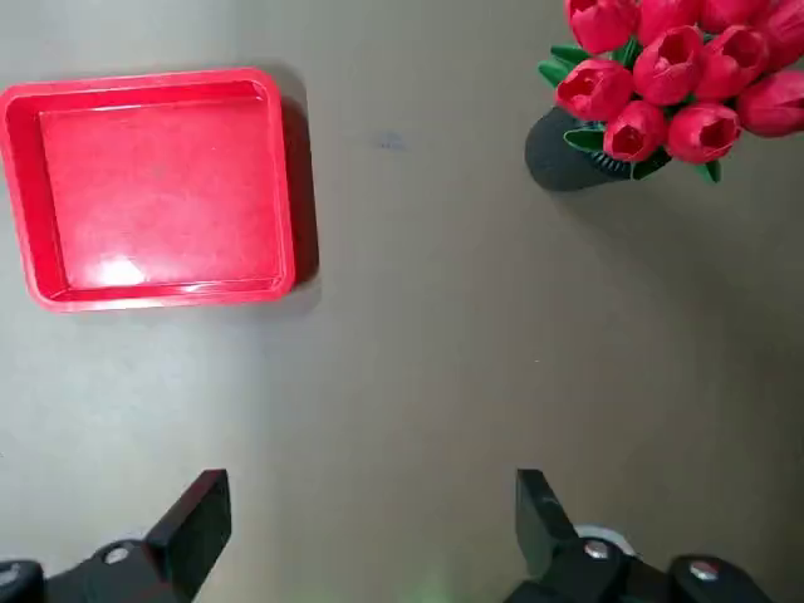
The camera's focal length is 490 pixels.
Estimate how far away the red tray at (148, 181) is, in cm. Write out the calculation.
Physical span ≈ 32.7 cm
Edges: (13, 201), (286, 182)
Span in the image = sqrt((286 - 13)^2 + (201 - 182)^2) = 274 px
Distance from the camera = focal length * physical span / span in the image = 490 * 32.7 / 274 = 58.5 cm
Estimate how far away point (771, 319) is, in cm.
59.6
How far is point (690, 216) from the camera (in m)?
0.579
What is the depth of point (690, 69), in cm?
25.2
